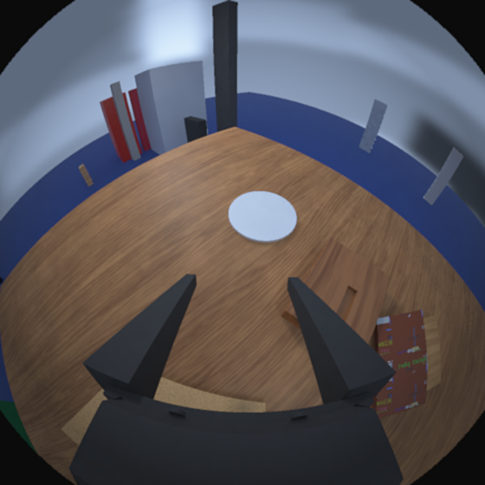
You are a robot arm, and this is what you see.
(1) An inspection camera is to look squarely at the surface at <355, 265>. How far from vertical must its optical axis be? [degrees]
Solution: 0
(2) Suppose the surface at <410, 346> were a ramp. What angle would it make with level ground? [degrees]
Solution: 18
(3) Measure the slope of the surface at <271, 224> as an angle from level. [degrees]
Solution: 0
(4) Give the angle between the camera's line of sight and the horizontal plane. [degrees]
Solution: 55
